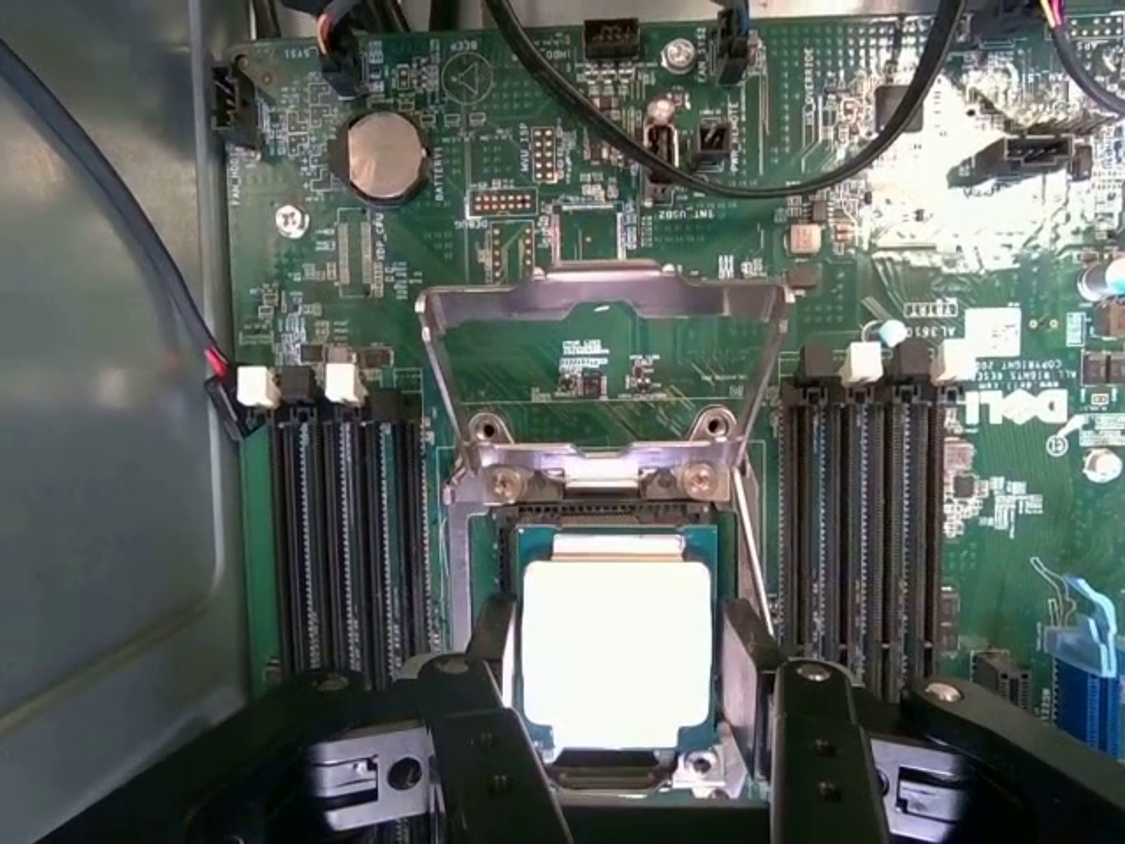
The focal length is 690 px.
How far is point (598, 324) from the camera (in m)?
0.169
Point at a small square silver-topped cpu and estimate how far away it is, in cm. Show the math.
Location: (617, 649)
Opposite edges: (616, 563), (616, 748)
Size in the image = 748 − 563 = 185 px
True size ≈ 3.9 cm
Depth = focal length × true size / size in the image = 690 × 3.9 / 185 = 14.5 cm
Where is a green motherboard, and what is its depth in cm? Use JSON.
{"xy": [510, 132], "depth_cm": 16.7}
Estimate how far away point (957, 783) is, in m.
0.091
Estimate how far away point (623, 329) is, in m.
0.169
